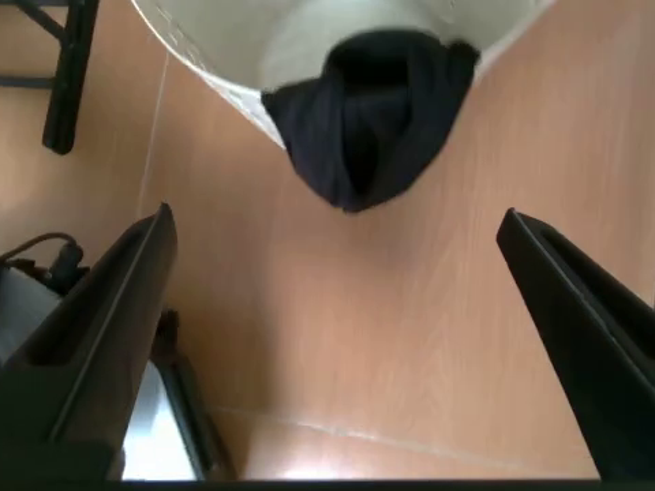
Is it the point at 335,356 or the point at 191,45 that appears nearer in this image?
the point at 191,45

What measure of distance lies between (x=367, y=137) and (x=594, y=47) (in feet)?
1.66

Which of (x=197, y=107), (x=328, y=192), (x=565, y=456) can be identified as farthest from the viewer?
(x=197, y=107)

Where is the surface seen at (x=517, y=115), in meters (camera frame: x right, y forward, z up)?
(0.292, 0.690, 0.200)

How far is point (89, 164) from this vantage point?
2.528 feet

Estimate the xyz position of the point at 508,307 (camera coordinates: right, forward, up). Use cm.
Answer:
(26.7, 66.6, -9.2)

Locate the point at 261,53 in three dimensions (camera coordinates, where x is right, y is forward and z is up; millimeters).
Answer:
(-108, 718, 314)

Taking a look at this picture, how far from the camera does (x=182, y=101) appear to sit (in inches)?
29.90

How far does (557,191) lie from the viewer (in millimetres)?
674

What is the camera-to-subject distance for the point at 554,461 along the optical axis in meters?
0.64

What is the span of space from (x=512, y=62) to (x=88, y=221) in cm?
75.3

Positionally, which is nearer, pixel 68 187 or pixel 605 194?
pixel 605 194

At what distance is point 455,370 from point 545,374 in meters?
0.12

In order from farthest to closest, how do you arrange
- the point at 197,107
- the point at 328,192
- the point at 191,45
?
1. the point at 197,107
2. the point at 191,45
3. the point at 328,192

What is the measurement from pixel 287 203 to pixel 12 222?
516 mm

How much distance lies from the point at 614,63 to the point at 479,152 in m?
0.24

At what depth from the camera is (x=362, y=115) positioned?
1.276ft

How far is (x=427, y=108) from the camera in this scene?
381 mm

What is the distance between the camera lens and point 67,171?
0.78m

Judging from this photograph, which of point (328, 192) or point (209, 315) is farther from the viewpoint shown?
point (209, 315)

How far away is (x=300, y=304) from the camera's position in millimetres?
703

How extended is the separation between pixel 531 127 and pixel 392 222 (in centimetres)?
25.5

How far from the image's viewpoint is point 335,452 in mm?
676
